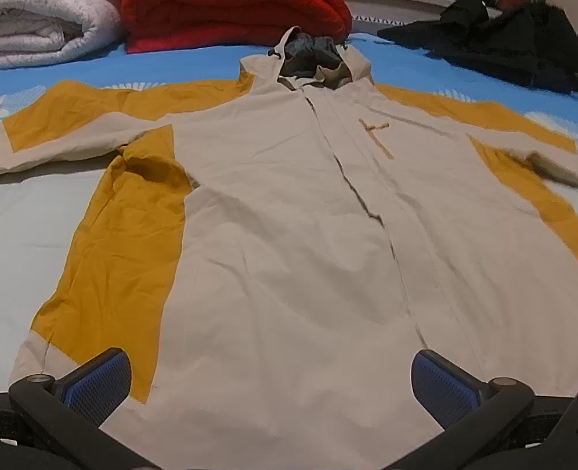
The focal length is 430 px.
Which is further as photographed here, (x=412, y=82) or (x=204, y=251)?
(x=412, y=82)

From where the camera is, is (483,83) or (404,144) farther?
(483,83)

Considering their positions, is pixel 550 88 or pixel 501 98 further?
pixel 550 88

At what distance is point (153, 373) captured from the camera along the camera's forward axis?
289mm

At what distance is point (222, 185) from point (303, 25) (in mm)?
713

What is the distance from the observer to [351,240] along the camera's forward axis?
410mm

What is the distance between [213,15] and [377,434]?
1.00m

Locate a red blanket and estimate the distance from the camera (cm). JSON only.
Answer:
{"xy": [234, 0], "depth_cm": 92.7}

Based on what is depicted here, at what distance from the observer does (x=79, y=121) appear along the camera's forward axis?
576mm

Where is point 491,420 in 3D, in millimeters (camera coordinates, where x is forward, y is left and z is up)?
(74, -41, -37)

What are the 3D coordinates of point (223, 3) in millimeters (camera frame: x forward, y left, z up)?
(931, 154, 565)

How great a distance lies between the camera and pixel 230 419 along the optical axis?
10.46 inches

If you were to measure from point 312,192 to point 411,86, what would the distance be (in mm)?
505

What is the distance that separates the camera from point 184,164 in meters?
0.51

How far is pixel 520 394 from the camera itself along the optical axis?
84mm

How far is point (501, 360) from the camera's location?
314 mm

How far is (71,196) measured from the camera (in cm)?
46.6

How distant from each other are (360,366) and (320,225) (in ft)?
0.56
